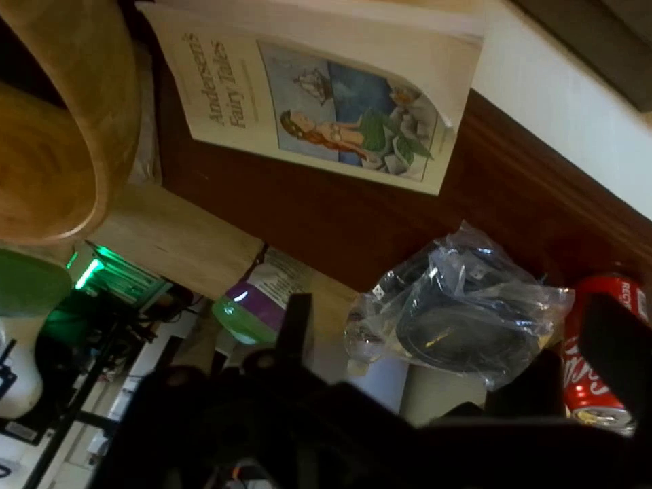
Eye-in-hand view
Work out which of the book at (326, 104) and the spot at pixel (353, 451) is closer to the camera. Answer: The spot at pixel (353, 451)
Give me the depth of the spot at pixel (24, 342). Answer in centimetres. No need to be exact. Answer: Approx. 107 cm
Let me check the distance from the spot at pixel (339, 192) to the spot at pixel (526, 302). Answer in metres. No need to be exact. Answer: Approx. 0.18 m
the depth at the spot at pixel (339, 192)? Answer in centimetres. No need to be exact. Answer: Approx. 44 cm
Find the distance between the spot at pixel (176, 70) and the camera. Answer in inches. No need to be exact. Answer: Approx. 14 in
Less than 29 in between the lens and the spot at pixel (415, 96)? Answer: Yes
